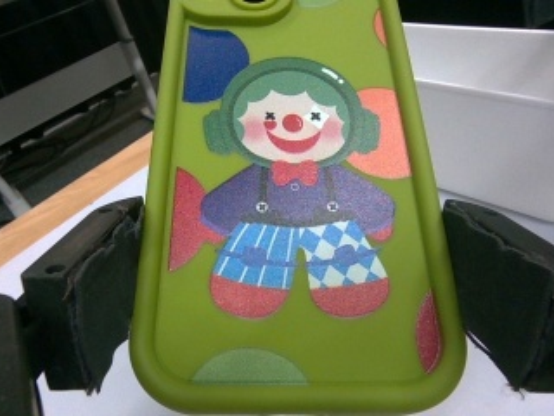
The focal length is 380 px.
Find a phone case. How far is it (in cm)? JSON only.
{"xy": [298, 318], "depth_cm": 8.1}
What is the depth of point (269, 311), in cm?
8.2
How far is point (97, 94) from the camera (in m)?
2.07
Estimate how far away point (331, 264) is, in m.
0.09
